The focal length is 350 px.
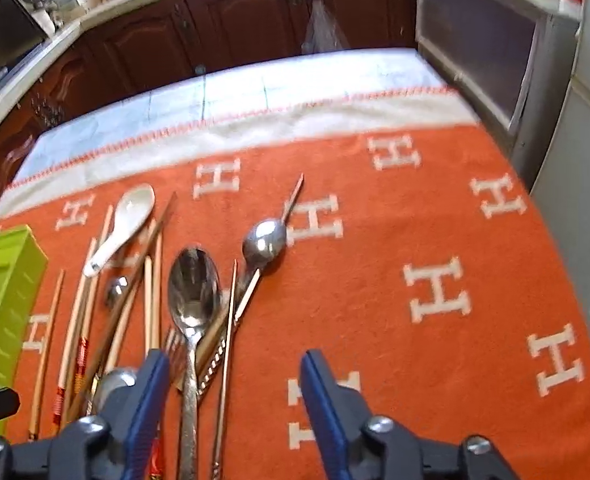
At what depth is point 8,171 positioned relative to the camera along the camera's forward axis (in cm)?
52.5

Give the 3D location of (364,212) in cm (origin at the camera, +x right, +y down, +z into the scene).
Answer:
(5.8, -2.3, 28.3)

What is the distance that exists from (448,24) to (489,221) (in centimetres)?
83.2

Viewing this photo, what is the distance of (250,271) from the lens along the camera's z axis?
0.26 m

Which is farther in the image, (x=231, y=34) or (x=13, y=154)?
(x=231, y=34)

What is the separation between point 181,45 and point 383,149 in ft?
3.13

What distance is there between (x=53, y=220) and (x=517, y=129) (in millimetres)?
869

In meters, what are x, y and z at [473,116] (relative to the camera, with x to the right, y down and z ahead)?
(0.214, -0.144, 0.351)

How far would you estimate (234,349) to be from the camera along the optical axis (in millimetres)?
225

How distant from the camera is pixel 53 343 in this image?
239mm

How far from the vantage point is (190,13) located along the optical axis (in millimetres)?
888

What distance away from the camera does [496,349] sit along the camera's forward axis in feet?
0.66

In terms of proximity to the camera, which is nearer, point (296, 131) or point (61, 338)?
point (61, 338)

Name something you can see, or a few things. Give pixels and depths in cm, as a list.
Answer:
- large steel spoon [194,295]: 23.3 cm

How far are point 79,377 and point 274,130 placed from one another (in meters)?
0.31

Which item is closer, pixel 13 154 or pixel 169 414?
pixel 169 414

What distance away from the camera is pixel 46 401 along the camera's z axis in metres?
0.21

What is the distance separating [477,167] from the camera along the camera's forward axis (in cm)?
30.1
